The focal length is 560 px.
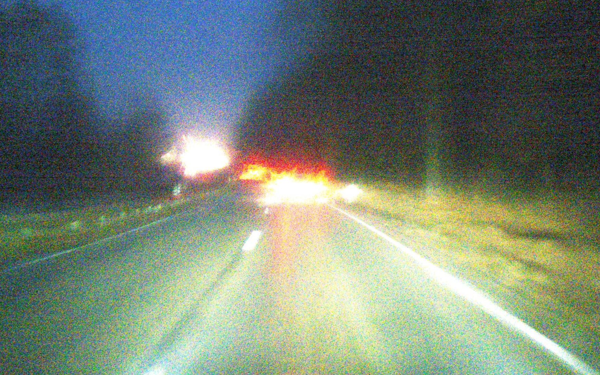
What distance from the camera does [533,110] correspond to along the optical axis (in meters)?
16.0

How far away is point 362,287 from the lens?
7.96 meters

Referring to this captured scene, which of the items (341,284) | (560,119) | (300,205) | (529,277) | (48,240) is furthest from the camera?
(300,205)

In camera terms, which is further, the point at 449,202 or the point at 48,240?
the point at 449,202

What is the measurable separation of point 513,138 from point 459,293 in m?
10.9

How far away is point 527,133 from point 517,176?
3.08 meters

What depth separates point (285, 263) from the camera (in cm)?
1044

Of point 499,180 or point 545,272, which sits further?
point 499,180

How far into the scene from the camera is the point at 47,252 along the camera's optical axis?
12.4 metres

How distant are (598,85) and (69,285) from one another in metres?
12.3

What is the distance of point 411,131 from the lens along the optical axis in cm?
2844

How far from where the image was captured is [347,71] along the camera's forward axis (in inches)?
1504

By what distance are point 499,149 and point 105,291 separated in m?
15.5

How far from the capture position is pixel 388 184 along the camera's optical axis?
36.8 meters

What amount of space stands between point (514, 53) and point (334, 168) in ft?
152

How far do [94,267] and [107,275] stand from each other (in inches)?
39.2

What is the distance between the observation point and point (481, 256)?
969 cm

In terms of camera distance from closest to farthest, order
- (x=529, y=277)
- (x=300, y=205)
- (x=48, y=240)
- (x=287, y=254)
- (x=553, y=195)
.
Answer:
(x=529, y=277), (x=287, y=254), (x=48, y=240), (x=553, y=195), (x=300, y=205)

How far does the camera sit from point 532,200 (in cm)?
1800

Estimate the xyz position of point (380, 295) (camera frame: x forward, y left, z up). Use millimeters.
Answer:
(7467, -1072, -1376)

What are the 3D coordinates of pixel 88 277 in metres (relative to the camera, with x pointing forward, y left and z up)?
(8.91, 3.31, -1.35)

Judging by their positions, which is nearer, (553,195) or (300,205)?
(553,195)

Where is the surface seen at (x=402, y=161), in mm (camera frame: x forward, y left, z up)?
(39373, -7296, 1734)
